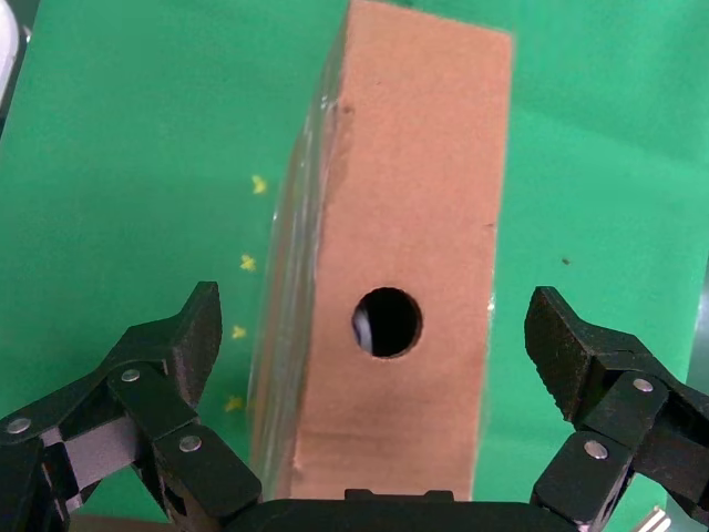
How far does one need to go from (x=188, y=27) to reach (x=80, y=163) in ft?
0.428

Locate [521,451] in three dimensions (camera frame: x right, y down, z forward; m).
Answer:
(0.133, 0.149, 0.386)

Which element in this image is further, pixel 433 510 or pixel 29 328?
pixel 29 328

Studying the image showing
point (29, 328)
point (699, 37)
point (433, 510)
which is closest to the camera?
point (433, 510)

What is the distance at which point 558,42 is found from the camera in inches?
16.88

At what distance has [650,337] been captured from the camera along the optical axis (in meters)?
0.423

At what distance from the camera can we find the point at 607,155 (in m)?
0.429

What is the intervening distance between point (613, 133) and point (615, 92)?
38mm

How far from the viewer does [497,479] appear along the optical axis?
38.2 cm

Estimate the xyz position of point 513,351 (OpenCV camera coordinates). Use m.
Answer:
(0.129, 0.070, 0.396)

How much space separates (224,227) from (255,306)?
2.46 inches

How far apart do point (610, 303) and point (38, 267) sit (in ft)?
1.483

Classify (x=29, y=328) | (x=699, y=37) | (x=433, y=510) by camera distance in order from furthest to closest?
(x=699, y=37) > (x=29, y=328) > (x=433, y=510)

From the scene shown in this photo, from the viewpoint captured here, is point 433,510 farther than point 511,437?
No

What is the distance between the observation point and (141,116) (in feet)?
1.149

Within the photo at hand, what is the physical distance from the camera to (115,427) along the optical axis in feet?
0.305

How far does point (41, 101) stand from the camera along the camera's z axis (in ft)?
1.118

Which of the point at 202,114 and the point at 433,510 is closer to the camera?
the point at 433,510

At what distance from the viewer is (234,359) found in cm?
35.0

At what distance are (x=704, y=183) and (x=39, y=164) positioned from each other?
0.553m

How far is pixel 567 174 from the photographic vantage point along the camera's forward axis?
1.378 ft

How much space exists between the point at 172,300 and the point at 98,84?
16.7cm

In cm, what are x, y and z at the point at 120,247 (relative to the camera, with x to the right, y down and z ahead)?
(-16.8, -1.3, 34.2)
